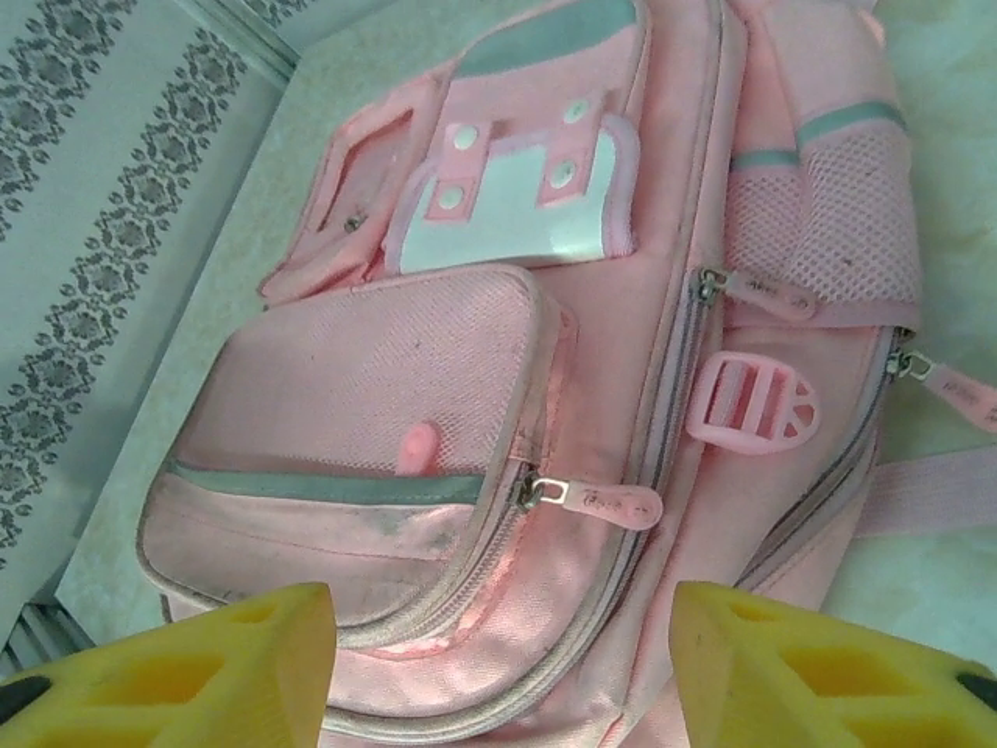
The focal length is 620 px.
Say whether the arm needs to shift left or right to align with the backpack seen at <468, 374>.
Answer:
Left.
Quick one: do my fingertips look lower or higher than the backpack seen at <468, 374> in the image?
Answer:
Lower.
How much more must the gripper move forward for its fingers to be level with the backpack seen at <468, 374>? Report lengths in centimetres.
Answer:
12.5 cm.
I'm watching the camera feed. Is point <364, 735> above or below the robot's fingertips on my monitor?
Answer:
Below.
